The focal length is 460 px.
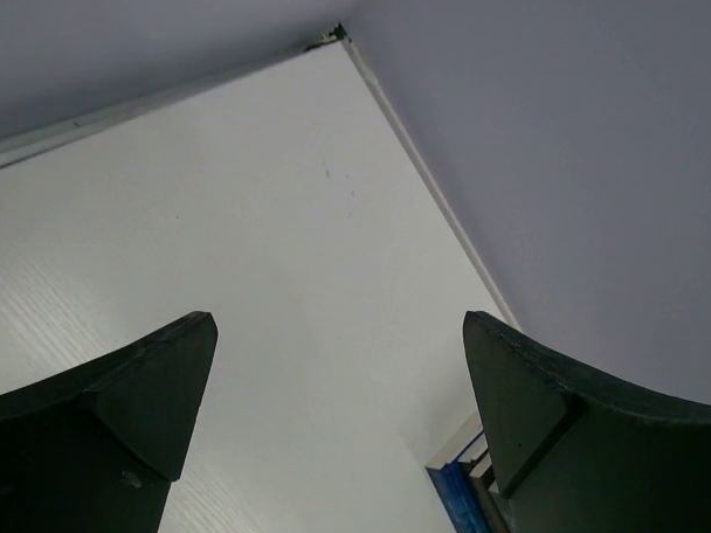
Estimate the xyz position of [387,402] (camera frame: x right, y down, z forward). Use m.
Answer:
(0.035, 0.148, 0.494)

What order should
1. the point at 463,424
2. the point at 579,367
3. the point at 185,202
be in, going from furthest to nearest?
the point at 463,424 → the point at 185,202 → the point at 579,367

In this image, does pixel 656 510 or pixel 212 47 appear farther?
pixel 212 47

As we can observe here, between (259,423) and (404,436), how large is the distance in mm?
172

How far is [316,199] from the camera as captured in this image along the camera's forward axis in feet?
1.63

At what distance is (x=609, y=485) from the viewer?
0.07m

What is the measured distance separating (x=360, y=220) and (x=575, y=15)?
288mm

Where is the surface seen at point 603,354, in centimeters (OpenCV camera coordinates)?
(32.8, 11.7, 59.8)

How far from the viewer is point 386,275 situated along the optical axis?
53.2 cm

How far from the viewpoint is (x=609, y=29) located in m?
0.41

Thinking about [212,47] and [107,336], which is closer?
[107,336]

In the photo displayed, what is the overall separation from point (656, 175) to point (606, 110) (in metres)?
0.08

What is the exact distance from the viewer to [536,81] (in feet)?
1.56

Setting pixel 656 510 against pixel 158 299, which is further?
pixel 158 299

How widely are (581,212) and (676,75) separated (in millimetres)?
162

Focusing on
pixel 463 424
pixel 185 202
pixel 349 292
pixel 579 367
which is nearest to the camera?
pixel 579 367

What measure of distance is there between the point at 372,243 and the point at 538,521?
445 mm

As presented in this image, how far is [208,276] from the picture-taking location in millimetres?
409

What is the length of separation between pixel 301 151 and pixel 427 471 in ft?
1.25

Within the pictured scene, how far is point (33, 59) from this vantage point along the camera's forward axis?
0.30m

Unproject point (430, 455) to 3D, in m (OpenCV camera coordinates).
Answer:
(0.085, 0.214, 0.513)

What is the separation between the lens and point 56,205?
1.148ft

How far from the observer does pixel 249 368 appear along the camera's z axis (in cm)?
41.2
